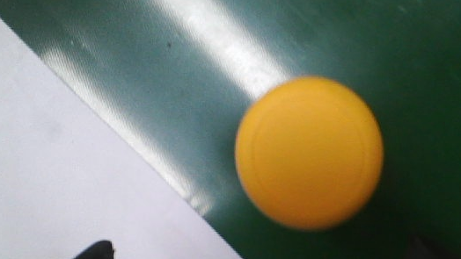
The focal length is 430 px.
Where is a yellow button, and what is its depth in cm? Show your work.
Pixel: (310, 146)
Edge pixels: (257, 206), (362, 101)
Span in the image = √((362 − 257)² + (206 − 101)²) = 148 px
True span ≈ 3.2 cm
Depth = focal length × true span / span in the image = 430 × 3.2 / 148 = 9.3 cm
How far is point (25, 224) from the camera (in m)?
0.276
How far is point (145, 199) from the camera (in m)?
0.268
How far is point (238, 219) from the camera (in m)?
0.191
